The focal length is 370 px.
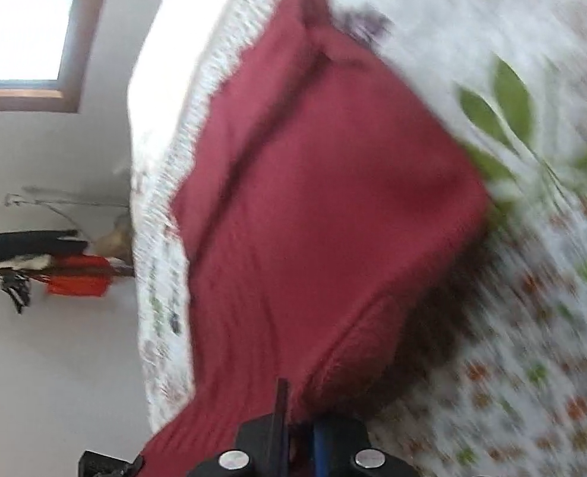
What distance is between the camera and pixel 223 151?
0.44 m

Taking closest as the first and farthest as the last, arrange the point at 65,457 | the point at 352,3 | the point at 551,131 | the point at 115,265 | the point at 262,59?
the point at 551,131 → the point at 352,3 → the point at 262,59 → the point at 65,457 → the point at 115,265

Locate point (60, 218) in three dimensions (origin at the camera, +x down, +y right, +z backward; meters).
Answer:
(-0.220, -1.809, -2.437)

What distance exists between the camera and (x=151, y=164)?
1.00m

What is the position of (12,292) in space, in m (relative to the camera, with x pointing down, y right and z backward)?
(0.269, -1.846, -1.855)

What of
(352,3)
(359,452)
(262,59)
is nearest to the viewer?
(359,452)

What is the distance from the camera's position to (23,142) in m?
2.01

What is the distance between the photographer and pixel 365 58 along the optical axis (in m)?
0.24

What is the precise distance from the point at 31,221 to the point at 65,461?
5.761ft

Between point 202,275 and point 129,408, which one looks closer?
point 202,275

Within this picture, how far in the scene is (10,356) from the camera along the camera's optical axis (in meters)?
1.77

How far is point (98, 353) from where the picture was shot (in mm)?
2131

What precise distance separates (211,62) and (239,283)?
1.533 feet

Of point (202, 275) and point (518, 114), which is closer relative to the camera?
point (518, 114)

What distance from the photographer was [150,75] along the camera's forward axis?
1217mm

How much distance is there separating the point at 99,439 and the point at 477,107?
2.53 meters

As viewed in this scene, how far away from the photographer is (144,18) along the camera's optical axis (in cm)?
170.0

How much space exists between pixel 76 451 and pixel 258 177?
2342 millimetres

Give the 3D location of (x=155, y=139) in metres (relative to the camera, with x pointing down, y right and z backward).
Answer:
(-0.299, -0.396, -0.987)

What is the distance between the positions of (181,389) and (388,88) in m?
0.54

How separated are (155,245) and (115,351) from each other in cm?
183.9

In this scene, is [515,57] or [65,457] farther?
[65,457]

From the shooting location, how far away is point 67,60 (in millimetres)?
1717
